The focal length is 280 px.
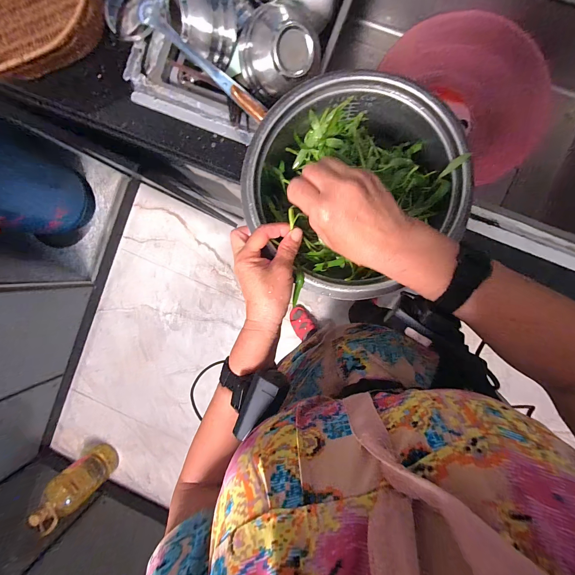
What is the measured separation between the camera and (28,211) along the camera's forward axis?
3.439ft

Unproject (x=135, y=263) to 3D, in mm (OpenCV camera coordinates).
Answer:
(-710, -110, 1305)

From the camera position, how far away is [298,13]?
403 millimetres

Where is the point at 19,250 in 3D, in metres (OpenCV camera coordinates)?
(-1.032, -0.141, 1.078)

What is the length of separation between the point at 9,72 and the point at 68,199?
894mm

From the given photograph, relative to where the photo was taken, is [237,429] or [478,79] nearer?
[237,429]

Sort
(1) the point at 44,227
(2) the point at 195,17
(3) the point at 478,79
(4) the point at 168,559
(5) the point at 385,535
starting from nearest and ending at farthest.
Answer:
(5) the point at 385,535 → (4) the point at 168,559 → (2) the point at 195,17 → (3) the point at 478,79 → (1) the point at 44,227

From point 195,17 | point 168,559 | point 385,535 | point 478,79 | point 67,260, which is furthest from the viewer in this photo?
point 67,260

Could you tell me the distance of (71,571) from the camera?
1145 mm

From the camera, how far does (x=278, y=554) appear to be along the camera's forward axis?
0.530 feet

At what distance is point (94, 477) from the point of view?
1.269 m

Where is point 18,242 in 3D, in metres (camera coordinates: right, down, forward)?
(-1.021, -0.169, 1.062)

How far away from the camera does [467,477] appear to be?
16.0cm

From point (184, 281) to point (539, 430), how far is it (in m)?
1.255

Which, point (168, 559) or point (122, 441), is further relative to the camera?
point (122, 441)

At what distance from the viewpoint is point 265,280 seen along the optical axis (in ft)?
0.941

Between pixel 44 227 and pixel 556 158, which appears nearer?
pixel 556 158

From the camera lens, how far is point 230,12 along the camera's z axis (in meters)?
0.396

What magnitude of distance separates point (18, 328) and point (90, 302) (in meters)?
0.258

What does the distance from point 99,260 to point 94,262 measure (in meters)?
0.023

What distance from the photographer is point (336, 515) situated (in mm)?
171

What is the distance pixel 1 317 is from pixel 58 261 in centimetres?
32.3

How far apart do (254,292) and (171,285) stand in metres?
1.092
